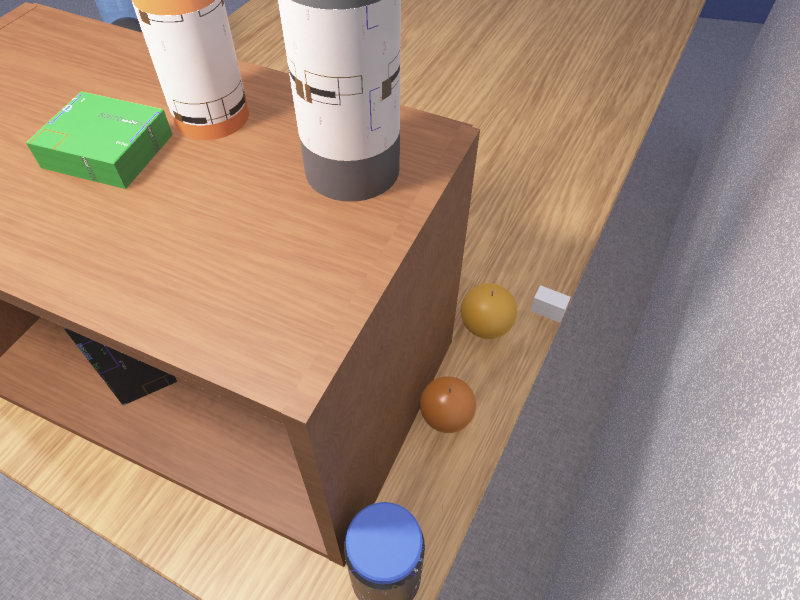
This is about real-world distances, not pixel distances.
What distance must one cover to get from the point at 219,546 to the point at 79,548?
2.923 feet

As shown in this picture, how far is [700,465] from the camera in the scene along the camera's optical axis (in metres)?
0.549

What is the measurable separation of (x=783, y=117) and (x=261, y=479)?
2.780ft

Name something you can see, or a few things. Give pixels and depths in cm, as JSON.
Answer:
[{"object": "block", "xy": [550, 303], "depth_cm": 78.9}]

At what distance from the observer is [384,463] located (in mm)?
636

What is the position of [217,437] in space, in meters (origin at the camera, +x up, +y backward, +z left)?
(-0.155, -0.688, 0.206)

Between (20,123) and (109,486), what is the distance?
38.5cm

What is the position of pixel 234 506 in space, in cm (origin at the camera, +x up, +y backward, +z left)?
(-21.7, -64.2, 17.4)

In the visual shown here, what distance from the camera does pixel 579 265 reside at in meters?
0.866

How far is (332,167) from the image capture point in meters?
0.444

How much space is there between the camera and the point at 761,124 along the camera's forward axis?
3.382ft

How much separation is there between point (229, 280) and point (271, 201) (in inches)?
3.15

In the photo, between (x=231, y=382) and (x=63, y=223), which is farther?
(x=63, y=223)

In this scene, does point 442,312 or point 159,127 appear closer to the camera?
point 159,127

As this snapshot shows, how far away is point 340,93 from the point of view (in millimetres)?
392

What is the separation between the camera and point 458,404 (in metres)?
0.671

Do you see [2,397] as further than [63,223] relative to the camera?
Yes

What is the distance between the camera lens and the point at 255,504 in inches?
25.31
